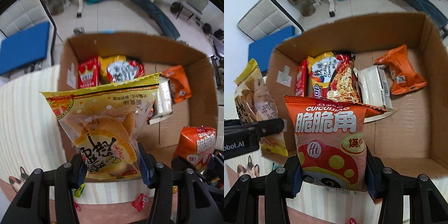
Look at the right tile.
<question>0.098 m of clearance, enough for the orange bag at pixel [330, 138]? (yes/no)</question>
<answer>Yes.</answer>
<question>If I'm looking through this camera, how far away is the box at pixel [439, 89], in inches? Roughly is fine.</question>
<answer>6</answer>
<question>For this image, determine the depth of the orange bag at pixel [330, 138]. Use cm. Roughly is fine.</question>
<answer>8</answer>
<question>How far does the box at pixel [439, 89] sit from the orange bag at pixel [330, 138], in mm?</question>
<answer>200</answer>
